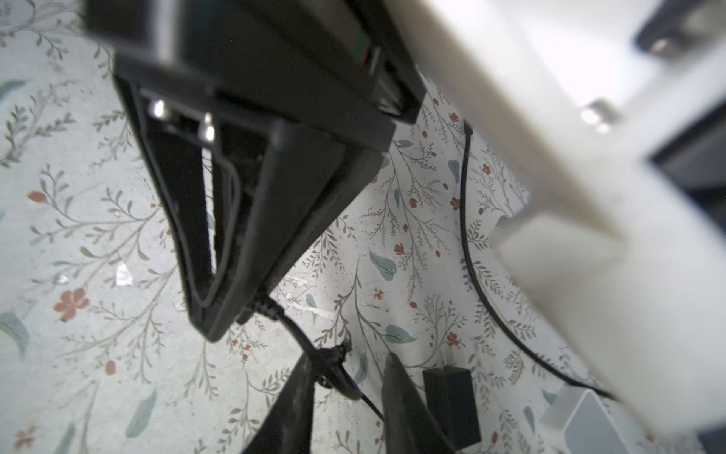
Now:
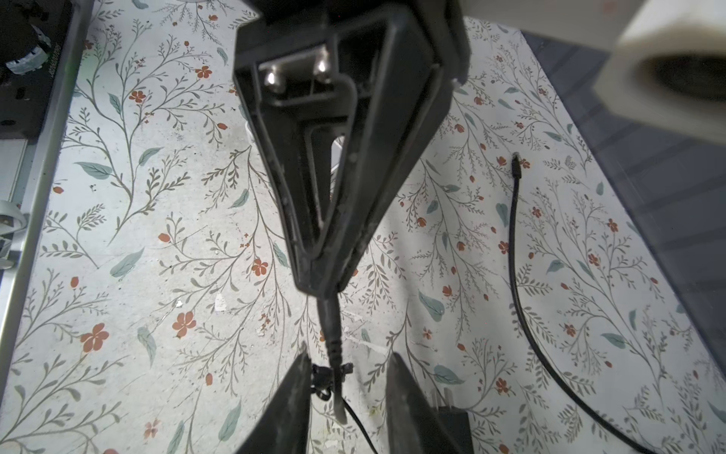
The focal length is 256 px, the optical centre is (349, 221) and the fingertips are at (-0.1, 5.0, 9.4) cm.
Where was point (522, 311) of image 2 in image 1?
[472, 266]
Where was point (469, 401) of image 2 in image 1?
[420, 357]
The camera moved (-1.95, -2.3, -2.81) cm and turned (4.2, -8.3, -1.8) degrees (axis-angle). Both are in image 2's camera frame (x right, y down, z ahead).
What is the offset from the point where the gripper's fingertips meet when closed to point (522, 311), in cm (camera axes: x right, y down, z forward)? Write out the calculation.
Match in image 1: (472, 266)
Lens distortion: small, but non-square pixels can throw off triangulation
Depth ≈ 27.9 cm
Right of the camera ≈ 19.0 cm
Down from the camera ≈ 9.3 cm
From the fingertips = (right, down, depth) - fingertips = (19.0, 9.3, 27.9) - (-0.1, 5.0, 9.4) = (19.1, 4.3, 18.5) cm
Is that point where the fingertips would close? no
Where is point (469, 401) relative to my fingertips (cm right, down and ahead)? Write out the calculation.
Match in image 1: (420, 357)
Lens distortion: small
With the camera's turn undone = (420, 357) rotated by (-4.2, 8.3, 1.8) degrees = (461, 393)
Parallax in x = 461 - 469 = -8 px, too small to triangulate
Depth ≈ 24.2 cm
Right of the camera ≈ 11.4 cm
Down from the camera ≈ 16.0 cm
From the fingertips = (right, down, depth) - fingertips = (11.4, 16.0, 24.2) - (-0.1, 5.0, 9.4) = (11.5, 11.0, 14.8) cm
Is that point where the fingertips would close? no
